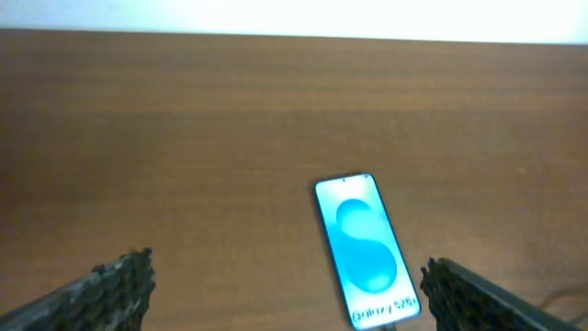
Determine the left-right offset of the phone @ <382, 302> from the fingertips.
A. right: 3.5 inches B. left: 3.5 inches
A

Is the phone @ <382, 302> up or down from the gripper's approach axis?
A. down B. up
A

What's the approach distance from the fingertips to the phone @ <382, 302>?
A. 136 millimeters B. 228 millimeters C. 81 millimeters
A

